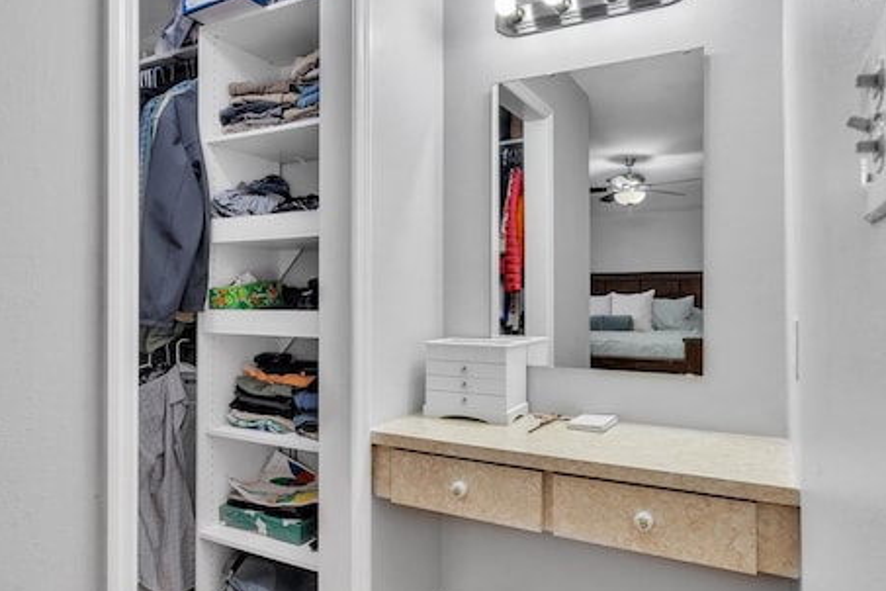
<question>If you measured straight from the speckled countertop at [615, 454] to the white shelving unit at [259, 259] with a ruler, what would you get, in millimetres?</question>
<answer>1637 mm</answer>
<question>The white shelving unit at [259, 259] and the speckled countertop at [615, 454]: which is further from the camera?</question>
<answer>the white shelving unit</answer>
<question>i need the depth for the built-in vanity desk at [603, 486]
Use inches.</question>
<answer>73.9 in</answer>
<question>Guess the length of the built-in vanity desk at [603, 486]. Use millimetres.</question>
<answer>1109 mm</answer>
